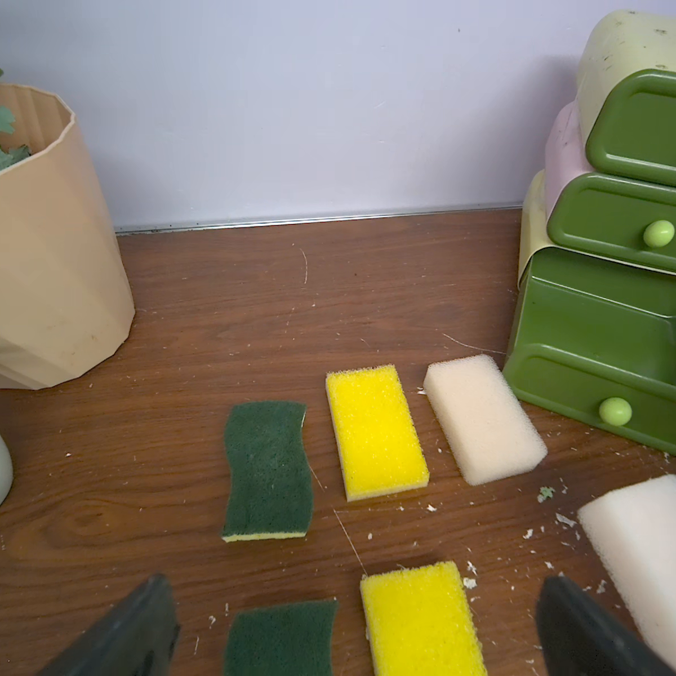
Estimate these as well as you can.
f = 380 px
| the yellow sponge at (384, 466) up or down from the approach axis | Down. |
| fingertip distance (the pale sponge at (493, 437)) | 0.269 metres. |
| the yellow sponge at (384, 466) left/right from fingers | 0.027 metres right. |
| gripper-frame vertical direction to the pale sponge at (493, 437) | Down. |
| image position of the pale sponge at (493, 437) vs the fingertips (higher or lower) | Higher. |
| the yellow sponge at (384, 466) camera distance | 0.317 metres. |
